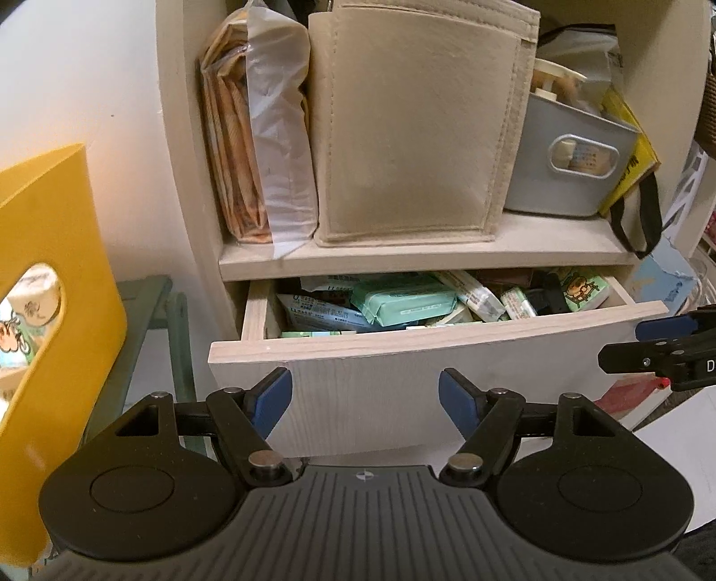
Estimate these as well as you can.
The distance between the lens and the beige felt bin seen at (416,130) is 16.7 cm.
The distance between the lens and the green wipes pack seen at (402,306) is 24.8 cm.
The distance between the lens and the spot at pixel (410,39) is 12.7 cm.
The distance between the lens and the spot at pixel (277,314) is 25.1 cm.
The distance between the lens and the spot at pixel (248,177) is 18.6 cm.
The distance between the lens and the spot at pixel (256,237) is 21.5 cm.
